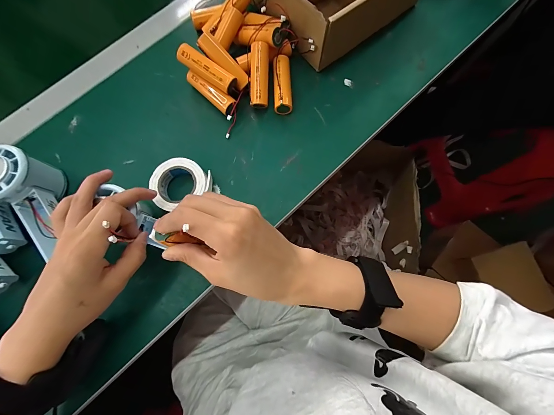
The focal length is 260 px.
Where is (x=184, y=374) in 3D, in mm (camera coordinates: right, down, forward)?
(-147, 268, 420)

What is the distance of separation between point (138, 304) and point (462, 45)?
0.518m

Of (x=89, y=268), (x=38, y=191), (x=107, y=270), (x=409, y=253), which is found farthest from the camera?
(x=409, y=253)

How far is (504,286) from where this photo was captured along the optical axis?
741 mm

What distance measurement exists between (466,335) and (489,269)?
705 mm

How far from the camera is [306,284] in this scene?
0.682ft

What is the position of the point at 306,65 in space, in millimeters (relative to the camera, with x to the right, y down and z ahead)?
(39, -187, 346)

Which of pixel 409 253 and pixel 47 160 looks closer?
pixel 47 160

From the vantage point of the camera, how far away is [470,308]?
0.225 metres

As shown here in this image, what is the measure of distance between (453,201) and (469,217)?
0.088 meters

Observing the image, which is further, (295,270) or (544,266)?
(544,266)

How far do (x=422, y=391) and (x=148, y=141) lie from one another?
388 millimetres

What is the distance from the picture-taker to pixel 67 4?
2.692 ft

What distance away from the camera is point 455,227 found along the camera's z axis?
862 millimetres

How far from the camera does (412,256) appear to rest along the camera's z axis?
0.695 meters

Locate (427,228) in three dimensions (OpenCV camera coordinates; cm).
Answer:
(61.1, 8.7, 106.4)

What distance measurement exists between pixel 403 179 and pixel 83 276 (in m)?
0.774

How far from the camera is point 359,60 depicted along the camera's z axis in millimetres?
353

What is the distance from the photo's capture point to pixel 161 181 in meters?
0.295

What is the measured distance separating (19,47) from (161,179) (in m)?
0.870

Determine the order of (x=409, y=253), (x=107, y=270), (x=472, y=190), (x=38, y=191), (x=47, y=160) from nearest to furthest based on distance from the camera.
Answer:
(x=107, y=270) → (x=38, y=191) → (x=47, y=160) → (x=409, y=253) → (x=472, y=190)

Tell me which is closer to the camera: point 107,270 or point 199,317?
point 107,270

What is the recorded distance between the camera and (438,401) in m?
0.188
